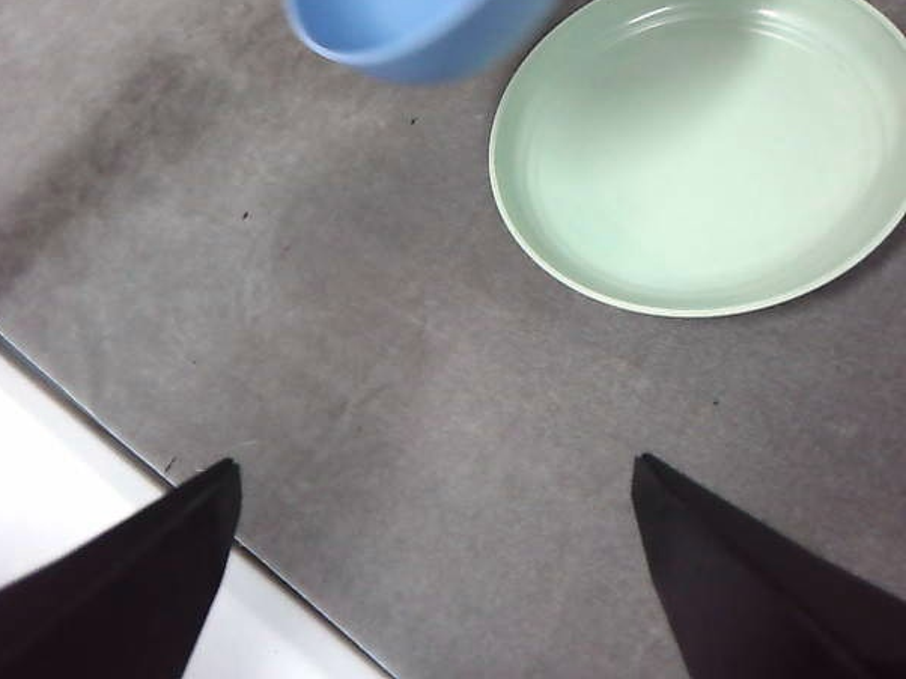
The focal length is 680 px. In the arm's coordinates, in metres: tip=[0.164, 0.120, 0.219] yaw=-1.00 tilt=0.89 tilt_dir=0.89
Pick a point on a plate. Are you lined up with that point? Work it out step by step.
Plate: at (702, 139)
Where the gripper would land if lowered straight down: (600, 580)
Error right in the picture ≈ 0.073 m
Error up in the picture ≈ 0.212 m
Picture right, in the arm's axes = (cos(yaw), sin(yaw)) = (cos(-1.00), sin(-1.00)) = (0.540, -0.841)
Picture up, in the arm's axes = (-sin(yaw), cos(yaw)) = (0.841, 0.540)
Move = error right · picture right + error up · picture up = 0.073 · (0.540, -0.841) + 0.212 · (0.841, 0.540) = (0.218, 0.053) m
New position = tip + move = (0.164, 0.120) + (0.218, 0.053) = (0.382, 0.173) m
Length of the move = √(0.218² + 0.053²) = 0.224 m
Lined up (within 0.02 m)? 0.224 ≥ 0.02, so no
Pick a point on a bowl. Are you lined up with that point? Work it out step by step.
Bowl: at (417, 9)
Where the gripper would land if lowered straight down: (600, 580)
Error right in the picture ≈ -0.060 m
Error up in the picture ≈ 0.286 m
Picture right, in the arm's axes = (cos(yaw), sin(yaw)) = (cos(-1.00), sin(-1.00)) = (0.540, -0.841)
Picture up, in the arm's axes = (-sin(yaw), cos(yaw)) = (0.841, 0.540)
Move = error right · picture right + error up · picture up = -0.060 · (0.540, -0.841) + 0.286 · (0.841, 0.540) = (0.208, 0.205) m
New position = tip + move = (0.164, 0.120) + (0.208, 0.205) = (0.372, 0.325) m
Length of the move = √(0.208² + 0.205²) = 0.292 m
Lined up (within 0.02 m)? 0.292 ≥ 0.02, so no
